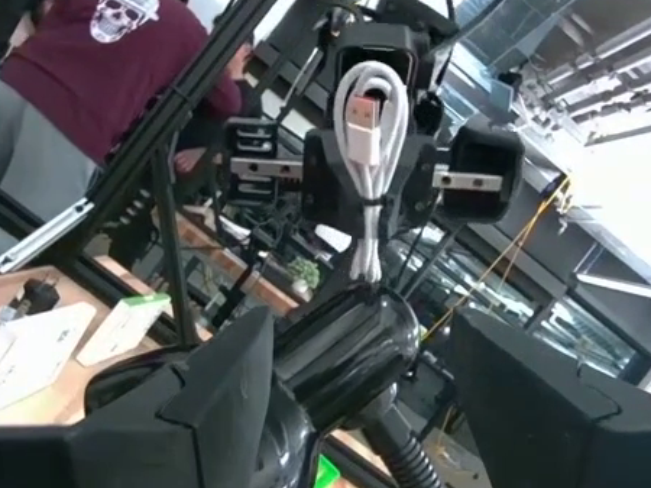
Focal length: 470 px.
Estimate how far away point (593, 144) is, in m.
3.446
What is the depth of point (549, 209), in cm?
432.8
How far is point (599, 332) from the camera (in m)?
4.446
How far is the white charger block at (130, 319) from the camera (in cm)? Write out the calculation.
True size ≈ 10.0 cm
Edge pixels: (93, 363), (153, 294)
Size in pixels = √((153 − 93)² + (363 − 294)²) = 91 px
Distance = focal length × true size ÷ size in pixels = 470 × 10.0 ÷ 91 = 51.6 cm
